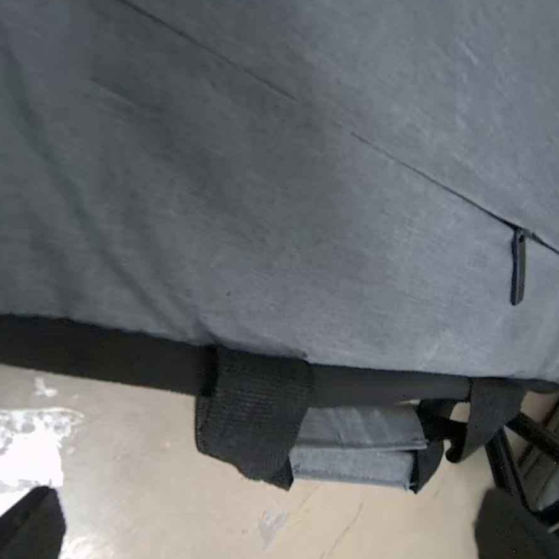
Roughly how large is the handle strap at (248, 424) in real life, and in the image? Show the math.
Actual span ~ 3.5 cm
Edge pixels: (236, 468), (268, 356)
Span in the image = sqrt((268 - 236)**2 + (468 - 356)**2) = 116 px
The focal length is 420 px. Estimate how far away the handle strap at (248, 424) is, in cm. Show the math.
Depth = focal length * actual span / span in the image = 420 * 3.5 / 116 = 12.7 cm
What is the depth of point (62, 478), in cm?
13.3
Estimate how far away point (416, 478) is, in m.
0.215
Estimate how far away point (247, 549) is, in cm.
18.1
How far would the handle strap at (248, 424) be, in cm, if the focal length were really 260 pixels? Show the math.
Depth = focal length * actual span / span in the image = 260 * 3.5 / 116 = 7.8 cm
